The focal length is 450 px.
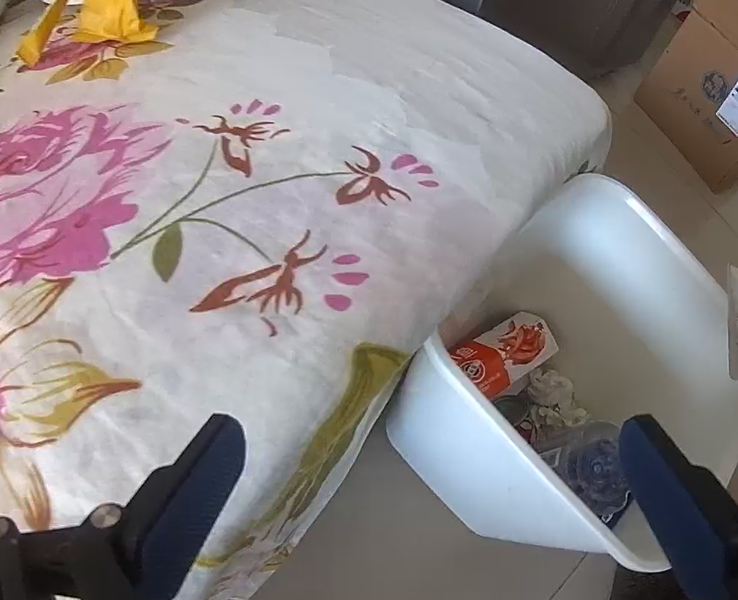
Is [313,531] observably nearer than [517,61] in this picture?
No

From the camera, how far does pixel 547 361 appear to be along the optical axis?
453 millimetres

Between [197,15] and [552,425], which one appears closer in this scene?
[197,15]

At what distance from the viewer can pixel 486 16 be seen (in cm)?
42.5

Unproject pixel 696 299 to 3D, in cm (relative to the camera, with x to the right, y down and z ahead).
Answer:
(25.4, 0.1, 28.4)

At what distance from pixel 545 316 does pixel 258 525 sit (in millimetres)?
369

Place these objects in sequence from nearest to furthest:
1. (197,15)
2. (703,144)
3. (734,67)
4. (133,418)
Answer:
(133,418)
(197,15)
(734,67)
(703,144)

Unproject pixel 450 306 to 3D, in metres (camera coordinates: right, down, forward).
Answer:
(0.032, 0.002, 0.177)

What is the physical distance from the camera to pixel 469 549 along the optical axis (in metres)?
0.399

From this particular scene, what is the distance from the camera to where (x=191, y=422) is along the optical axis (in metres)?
0.135

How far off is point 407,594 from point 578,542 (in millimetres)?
239

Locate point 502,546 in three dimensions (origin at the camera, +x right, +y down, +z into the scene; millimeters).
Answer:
(131, 259, 403)

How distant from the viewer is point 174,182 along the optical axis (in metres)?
0.181

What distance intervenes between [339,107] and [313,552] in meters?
0.378

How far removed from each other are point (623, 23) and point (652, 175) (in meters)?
0.324

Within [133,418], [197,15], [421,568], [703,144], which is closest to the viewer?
[133,418]

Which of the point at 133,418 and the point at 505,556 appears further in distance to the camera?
the point at 505,556

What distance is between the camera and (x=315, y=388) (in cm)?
14.6

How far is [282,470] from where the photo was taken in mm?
135

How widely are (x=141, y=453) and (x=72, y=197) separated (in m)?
0.122

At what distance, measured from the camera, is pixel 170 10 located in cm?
26.0

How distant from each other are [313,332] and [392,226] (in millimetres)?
58

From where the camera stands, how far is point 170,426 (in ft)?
0.437
